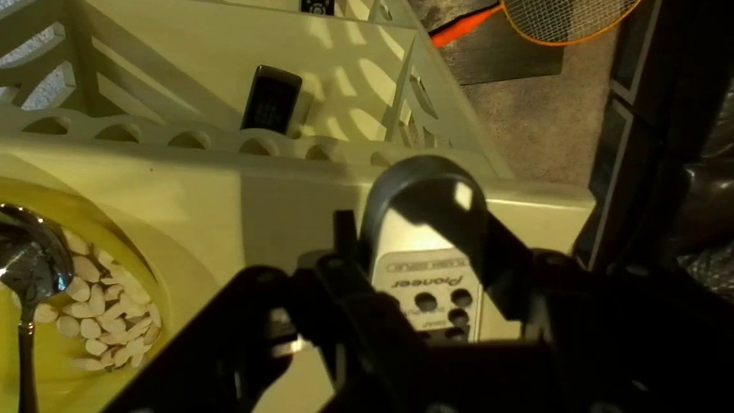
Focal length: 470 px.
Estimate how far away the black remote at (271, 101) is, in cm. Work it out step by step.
Actual span ~ 5.3 cm
Endpoints: (248, 95), (293, 108)
Span in pixels = sqrt((293 - 248)**2 + (108 - 95)**2) = 47 px
Distance = focal length * actual span / span in pixels = 470 * 5.3 / 47 = 53.0 cm
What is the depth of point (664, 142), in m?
1.279
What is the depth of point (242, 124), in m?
0.564
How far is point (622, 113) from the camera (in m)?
1.448
